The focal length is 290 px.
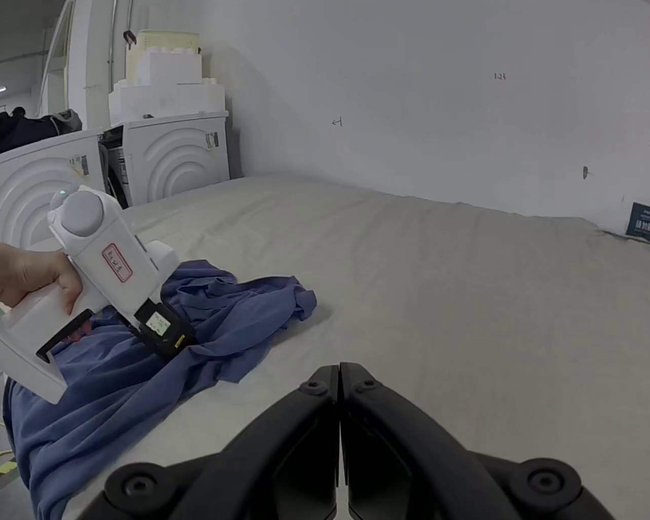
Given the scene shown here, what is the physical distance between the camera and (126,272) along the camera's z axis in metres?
0.23

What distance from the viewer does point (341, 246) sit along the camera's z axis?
581 mm

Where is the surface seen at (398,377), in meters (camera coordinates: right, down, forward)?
(0.077, 0.126, 0.284)

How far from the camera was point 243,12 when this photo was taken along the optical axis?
1.12m

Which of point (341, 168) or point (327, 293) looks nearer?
point (327, 293)

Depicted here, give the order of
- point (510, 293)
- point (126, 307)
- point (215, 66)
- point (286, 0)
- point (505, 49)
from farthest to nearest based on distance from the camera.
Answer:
point (215, 66) > point (286, 0) > point (505, 49) > point (510, 293) > point (126, 307)

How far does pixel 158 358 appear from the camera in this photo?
0.29m

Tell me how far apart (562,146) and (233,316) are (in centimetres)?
105.6

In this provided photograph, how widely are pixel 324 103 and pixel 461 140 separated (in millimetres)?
595

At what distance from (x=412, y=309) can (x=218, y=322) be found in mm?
258

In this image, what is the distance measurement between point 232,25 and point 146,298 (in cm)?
165.7

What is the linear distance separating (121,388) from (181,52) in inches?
55.46

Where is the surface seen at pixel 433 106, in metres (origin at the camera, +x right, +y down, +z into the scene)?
(0.385, -0.547, 0.882)

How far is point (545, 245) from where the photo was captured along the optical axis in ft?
1.81

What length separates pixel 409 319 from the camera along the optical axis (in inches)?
14.43

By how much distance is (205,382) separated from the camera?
0.28 m

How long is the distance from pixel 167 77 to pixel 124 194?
555mm

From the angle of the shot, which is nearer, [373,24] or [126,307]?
[126,307]

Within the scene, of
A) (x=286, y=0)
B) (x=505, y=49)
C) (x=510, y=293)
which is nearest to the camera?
(x=510, y=293)

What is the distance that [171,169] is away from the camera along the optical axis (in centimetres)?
111.9

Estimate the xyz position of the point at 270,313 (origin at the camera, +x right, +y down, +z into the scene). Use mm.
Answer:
(-64, 63, 333)

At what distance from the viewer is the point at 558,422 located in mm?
195

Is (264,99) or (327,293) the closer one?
(327,293)
